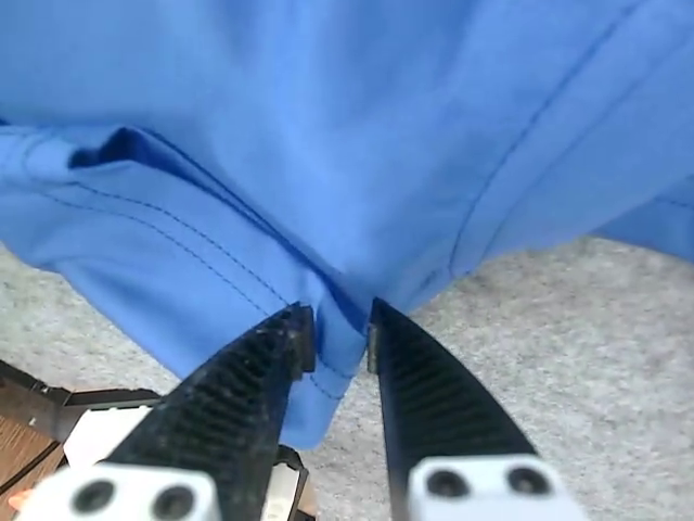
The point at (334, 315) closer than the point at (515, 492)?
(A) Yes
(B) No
(B) No
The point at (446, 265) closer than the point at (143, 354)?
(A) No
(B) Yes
(B) Yes
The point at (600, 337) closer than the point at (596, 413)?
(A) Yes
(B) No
(A) Yes
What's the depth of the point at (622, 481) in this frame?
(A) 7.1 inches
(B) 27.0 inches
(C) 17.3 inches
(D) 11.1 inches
(A) 7.1 inches
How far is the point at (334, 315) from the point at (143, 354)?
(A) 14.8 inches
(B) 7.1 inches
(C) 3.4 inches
(C) 3.4 inches
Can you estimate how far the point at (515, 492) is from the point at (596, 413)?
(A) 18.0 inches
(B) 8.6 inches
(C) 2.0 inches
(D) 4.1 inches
(D) 4.1 inches
